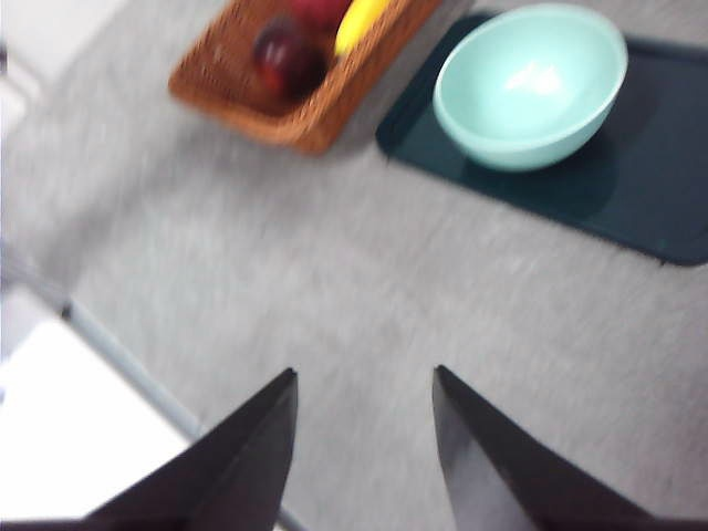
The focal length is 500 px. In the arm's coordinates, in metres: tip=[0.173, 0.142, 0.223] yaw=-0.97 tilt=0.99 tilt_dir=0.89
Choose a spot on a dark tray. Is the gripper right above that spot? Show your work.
Dark tray: pixel (633, 188)
Spot straight below the gripper: (504, 494)
Gap right in the picture ≈ 0.110 m
Gap up in the picture ≈ 0.179 m
Picture right, in the arm's axes = (cos(yaw), sin(yaw)) = (cos(-0.97), sin(-0.97)) = (0.565, -0.825)
Picture up, in the arm's axes = (-sin(yaw), cos(yaw)) = (0.825, 0.565)
Move = gap right × picture right + gap up × picture up = 0.110 × (0.565, -0.825) + 0.179 × (0.825, 0.565) = (0.210, 0.010) m
New position = tip + move = (0.173, 0.142) + (0.210, 0.010) = (0.383, 0.152) m
Distance to move = √(0.210² + 0.010²) = 0.210 m
Lined up (within 0.02 m)? 0.210 ≥ 0.02, so no
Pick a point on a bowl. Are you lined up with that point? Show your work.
Bowl: pixel (527, 87)
Spot straight below the gripper: (504, 494)
Gap right in the picture ≈ 0.061 m
Gap up in the picture ≈ 0.282 m
Picture right, in the arm's axes = (cos(yaw), sin(yaw)) = (cos(-0.97), sin(-0.97)) = (0.565, -0.825)
Picture up, in the arm's axes = (-sin(yaw), cos(yaw)) = (0.825, 0.565)
Move = gap right × picture right + gap up × picture up = 0.061 × (0.565, -0.825) + 0.282 × (0.825, 0.565) = (0.267, 0.109) m
New position = tip + move = (0.173, 0.142) + (0.267, 0.109) = (0.440, 0.251) m
Distance to move = √(0.267² + 0.109²) = 0.288 m
Lined up (within 0.02 m)? 0.288 ≥ 0.02, so no
